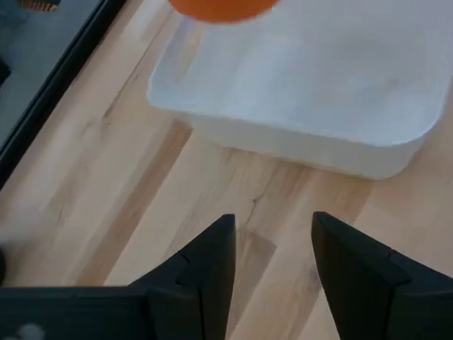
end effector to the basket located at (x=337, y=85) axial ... 19.0 centimeters.
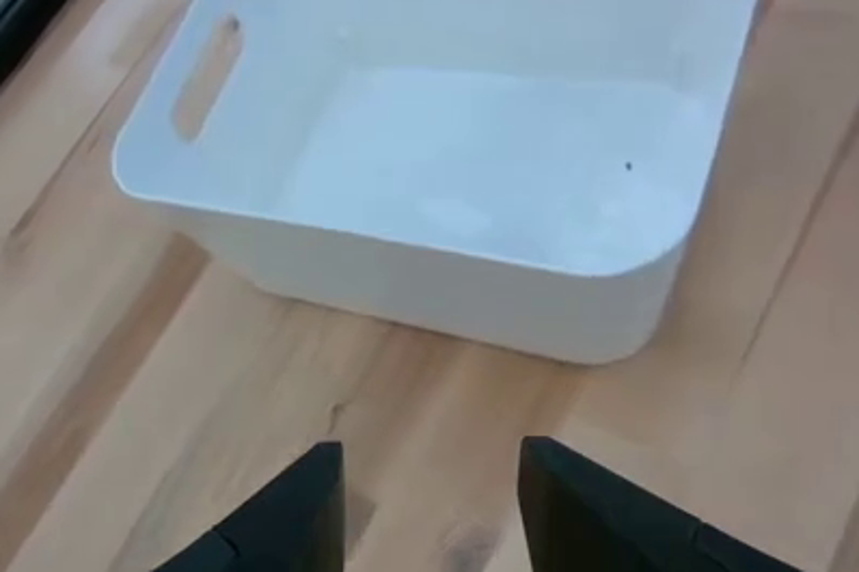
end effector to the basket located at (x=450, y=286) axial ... 12.5 centimeters.
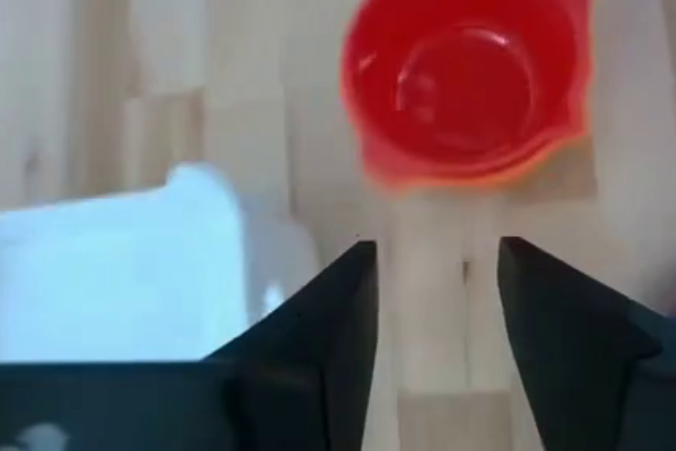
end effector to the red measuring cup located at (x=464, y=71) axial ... 12.9 centimeters.
